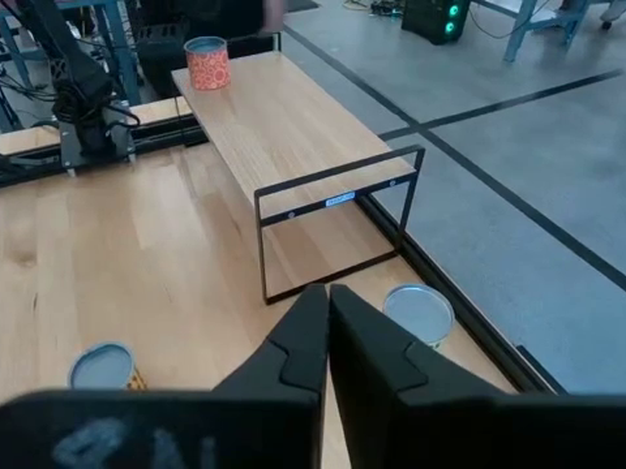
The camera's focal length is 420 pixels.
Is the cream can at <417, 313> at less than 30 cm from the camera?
No
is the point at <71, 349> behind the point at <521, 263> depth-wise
No
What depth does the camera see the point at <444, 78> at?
302 cm
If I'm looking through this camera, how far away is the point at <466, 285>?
167 cm
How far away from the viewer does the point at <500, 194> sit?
208 cm
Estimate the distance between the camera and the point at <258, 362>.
6 cm
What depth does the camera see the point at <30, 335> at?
49 cm
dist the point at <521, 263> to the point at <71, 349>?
172 cm
